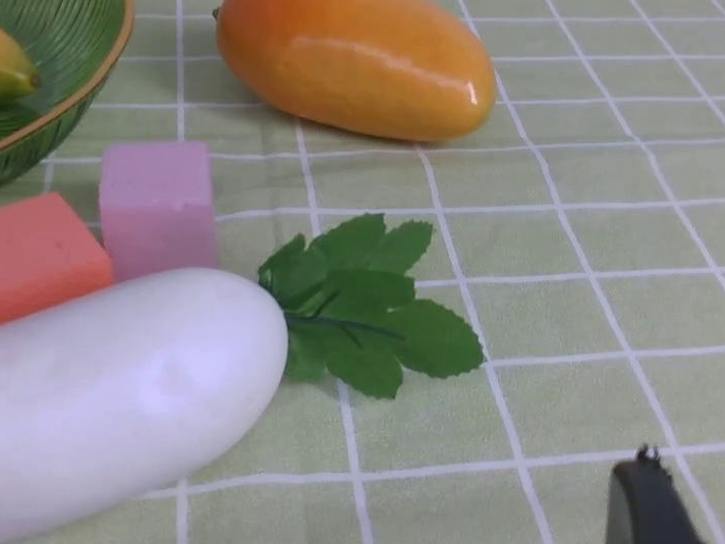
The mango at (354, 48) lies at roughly 358 mm from the camera.
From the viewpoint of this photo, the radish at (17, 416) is 204 mm away.
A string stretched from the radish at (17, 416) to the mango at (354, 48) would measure 207 mm.
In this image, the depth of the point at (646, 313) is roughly 317 mm.
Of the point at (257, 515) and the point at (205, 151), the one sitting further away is the point at (205, 151).
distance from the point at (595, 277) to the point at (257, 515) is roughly 154 mm
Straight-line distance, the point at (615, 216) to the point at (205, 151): 158 mm.
